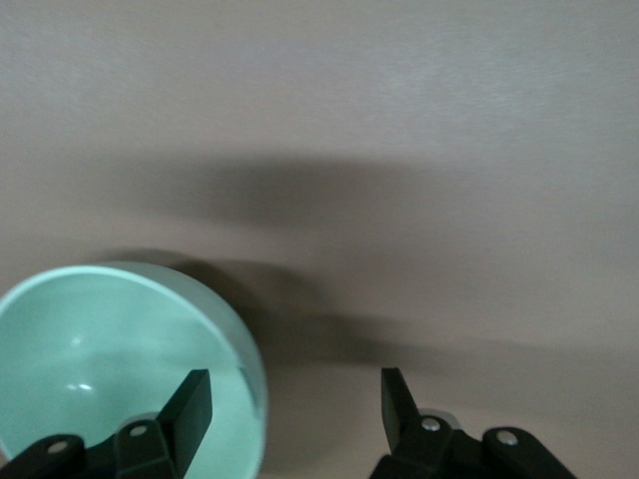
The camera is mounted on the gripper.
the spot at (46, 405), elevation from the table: 0.032 m
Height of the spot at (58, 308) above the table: 0.022 m
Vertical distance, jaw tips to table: 0.041 m
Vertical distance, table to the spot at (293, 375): 0.000 m
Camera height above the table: 0.182 m
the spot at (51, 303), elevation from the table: 0.025 m
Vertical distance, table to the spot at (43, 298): 0.029 m
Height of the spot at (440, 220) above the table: 0.000 m
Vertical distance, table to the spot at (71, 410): 0.025 m
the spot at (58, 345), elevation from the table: 0.021 m
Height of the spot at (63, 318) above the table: 0.019 m
